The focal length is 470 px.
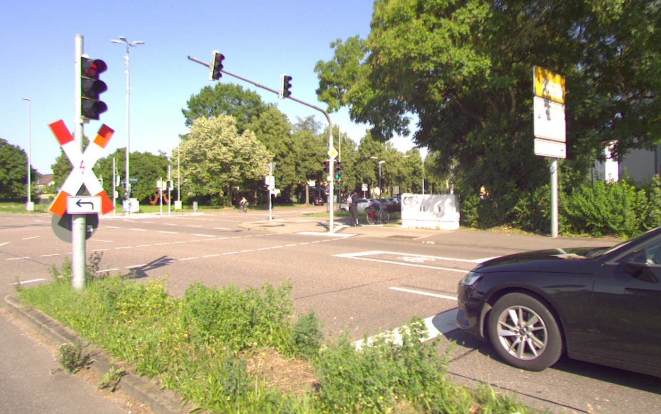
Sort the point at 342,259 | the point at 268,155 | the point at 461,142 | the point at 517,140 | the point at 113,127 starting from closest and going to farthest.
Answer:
the point at 113,127 < the point at 342,259 < the point at 517,140 < the point at 461,142 < the point at 268,155

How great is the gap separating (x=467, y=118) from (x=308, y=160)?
5603 centimetres

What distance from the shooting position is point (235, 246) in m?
15.1

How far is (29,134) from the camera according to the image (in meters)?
53.7

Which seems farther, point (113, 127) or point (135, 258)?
point (135, 258)

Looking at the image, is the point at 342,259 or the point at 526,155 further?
the point at 526,155

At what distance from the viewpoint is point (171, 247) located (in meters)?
14.8

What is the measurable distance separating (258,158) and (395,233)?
41261mm

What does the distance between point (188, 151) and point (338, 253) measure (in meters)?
46.9

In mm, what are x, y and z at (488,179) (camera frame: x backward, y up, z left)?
(-18512, 1078, -6367)

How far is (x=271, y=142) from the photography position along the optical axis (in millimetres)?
66796

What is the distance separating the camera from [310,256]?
12.3m

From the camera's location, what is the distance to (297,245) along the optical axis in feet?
50.5

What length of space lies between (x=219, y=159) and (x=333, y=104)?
26.8 meters

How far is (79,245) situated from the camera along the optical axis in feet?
53.1

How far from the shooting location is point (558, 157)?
50.2 feet

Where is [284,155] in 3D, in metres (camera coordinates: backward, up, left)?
(-67.32, 7.11, 6.49)

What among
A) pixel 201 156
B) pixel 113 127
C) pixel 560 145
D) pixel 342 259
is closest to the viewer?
pixel 113 127

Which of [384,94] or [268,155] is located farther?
[268,155]

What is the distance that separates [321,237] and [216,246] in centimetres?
548

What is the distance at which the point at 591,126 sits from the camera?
1868 cm

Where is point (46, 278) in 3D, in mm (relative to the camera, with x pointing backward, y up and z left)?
(-8858, -1229, 5057)

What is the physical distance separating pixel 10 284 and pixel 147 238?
10950mm
